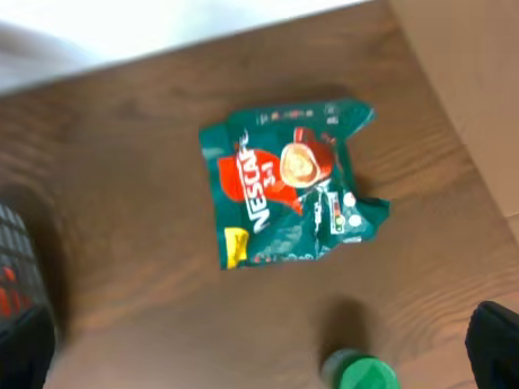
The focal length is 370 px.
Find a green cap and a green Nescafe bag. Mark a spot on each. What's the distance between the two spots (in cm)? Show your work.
Green cap: at (367, 388), depth ≈ 37.4 cm
Green Nescafe bag: at (291, 210), depth ≈ 42.6 cm
Gap in the image plane ≈ 19.7 cm
Depth gap = 42.6 − 37.4 = 5.2 cm
Total distance = √(gap in the image plane² + depth gap²) = √(19.7² + 5.2²) = 20.4 cm
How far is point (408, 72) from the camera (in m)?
0.58
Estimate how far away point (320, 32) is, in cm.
58.7
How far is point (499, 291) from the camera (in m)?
0.50
